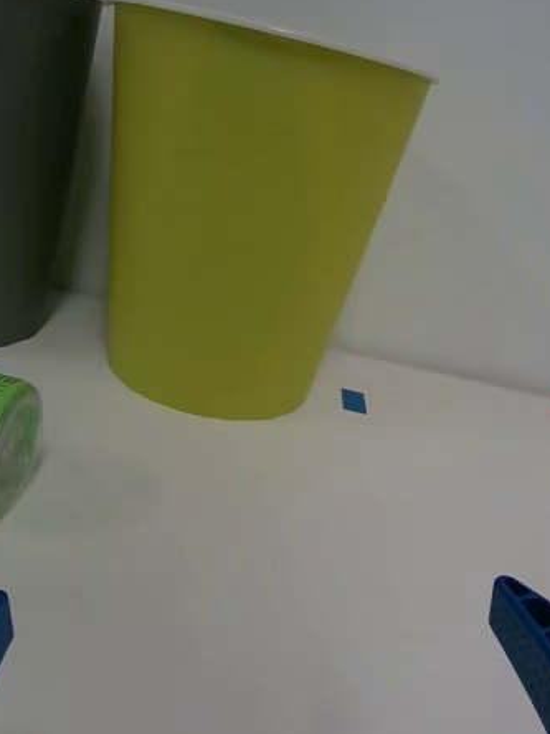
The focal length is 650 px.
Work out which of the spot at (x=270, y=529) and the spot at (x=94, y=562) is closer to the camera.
the spot at (x=94, y=562)
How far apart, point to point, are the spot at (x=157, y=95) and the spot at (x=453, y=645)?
around 31.7 centimeters
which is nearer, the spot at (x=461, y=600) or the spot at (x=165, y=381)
the spot at (x=461, y=600)
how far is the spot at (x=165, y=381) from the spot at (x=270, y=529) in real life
around 13.6 centimeters
